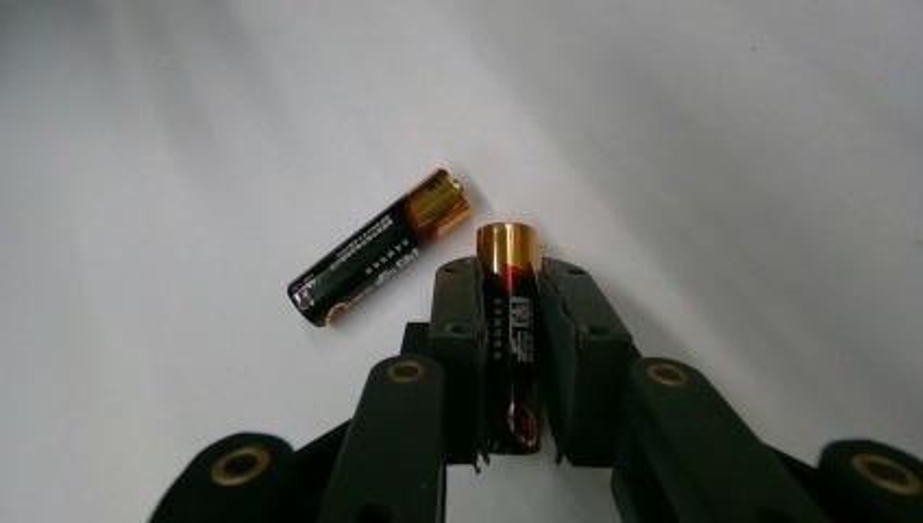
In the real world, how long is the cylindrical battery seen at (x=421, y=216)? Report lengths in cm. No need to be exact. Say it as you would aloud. Five centimetres.
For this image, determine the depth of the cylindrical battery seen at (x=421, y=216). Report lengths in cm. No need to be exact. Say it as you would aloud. Eleven centimetres.
